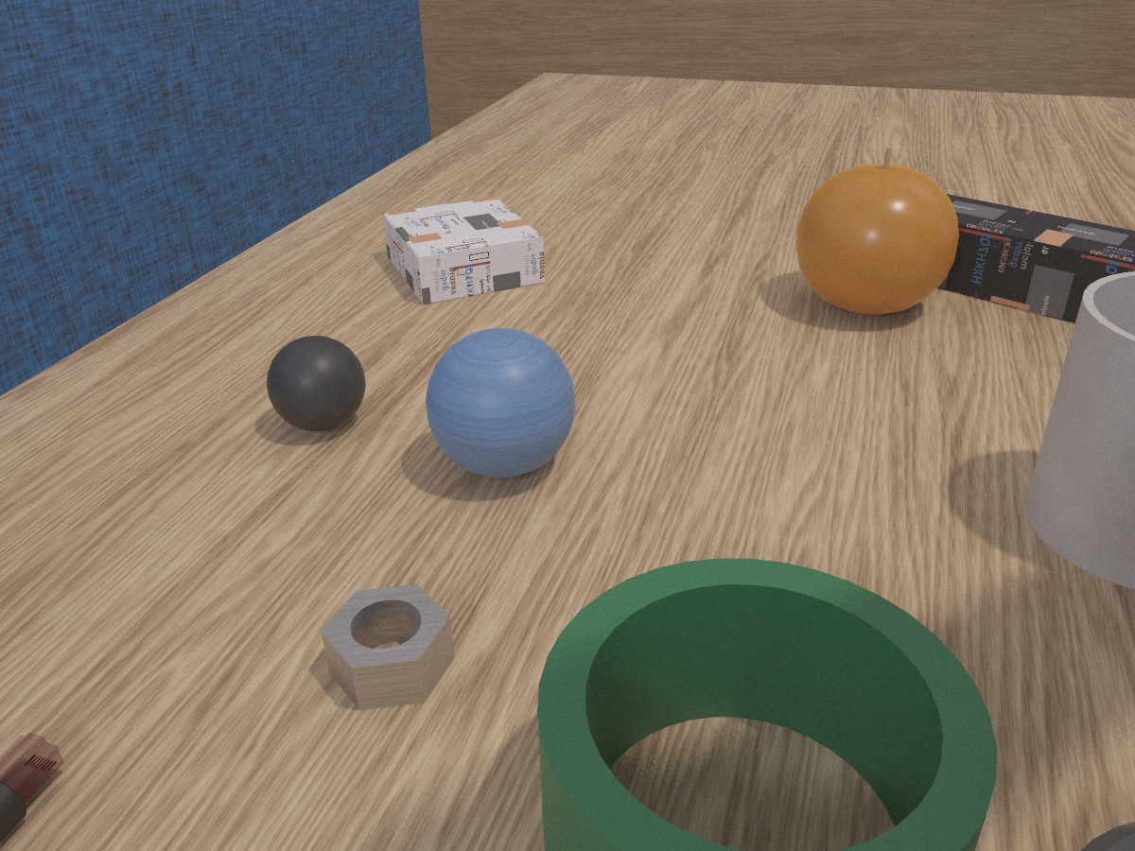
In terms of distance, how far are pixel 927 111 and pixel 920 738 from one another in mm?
775

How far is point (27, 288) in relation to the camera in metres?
0.621

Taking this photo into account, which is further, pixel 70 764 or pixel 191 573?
pixel 191 573

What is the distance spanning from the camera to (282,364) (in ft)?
1.246

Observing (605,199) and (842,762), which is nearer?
(842,762)

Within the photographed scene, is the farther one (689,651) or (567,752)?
(689,651)

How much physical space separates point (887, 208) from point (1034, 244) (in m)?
0.088

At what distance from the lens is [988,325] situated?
47.6 cm

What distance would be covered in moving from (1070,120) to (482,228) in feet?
1.904

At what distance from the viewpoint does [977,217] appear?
50.1 cm

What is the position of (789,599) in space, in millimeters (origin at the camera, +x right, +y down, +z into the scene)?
(56, 44, 240)

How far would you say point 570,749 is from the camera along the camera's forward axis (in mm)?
197

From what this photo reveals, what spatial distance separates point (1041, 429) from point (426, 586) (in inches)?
10.18

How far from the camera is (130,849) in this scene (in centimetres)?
23.4

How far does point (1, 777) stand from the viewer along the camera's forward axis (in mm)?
237

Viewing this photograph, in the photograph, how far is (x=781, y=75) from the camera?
7.722 ft

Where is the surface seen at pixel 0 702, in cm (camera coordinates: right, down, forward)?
(-16.4, 8.0, 27.6)

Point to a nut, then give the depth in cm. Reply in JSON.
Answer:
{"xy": [394, 666], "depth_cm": 26.3}
